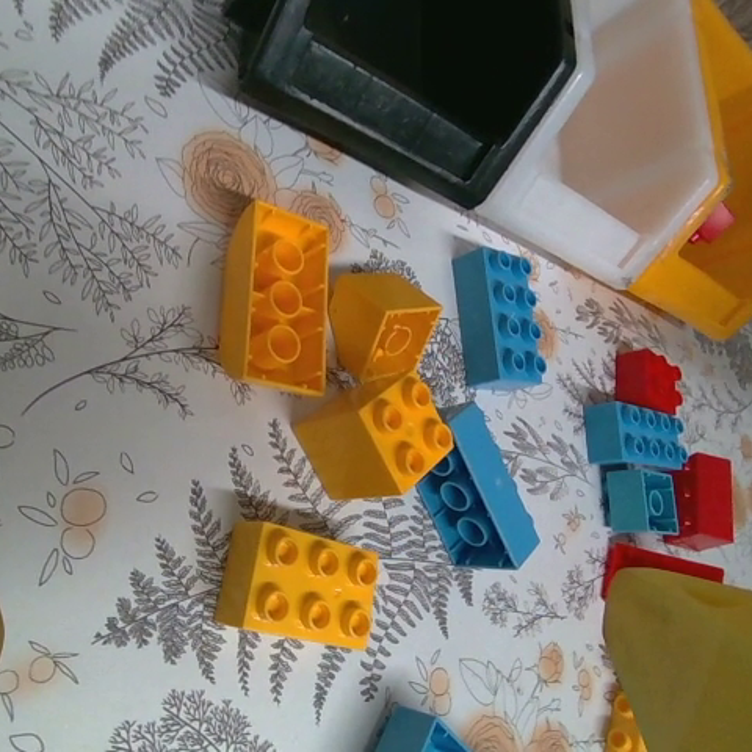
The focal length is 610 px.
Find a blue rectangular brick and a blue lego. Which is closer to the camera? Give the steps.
Blue rectangular brick: pixel (412, 729), depth ≈ 20.4 cm
Blue lego: pixel (470, 497), depth ≈ 23.5 cm
Depths: 20.4 < 23.5
Answer: blue rectangular brick
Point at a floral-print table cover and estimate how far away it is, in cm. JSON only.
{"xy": [22, 179], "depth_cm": 18.6}
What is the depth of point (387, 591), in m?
0.232
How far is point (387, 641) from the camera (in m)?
0.227
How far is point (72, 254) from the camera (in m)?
0.190
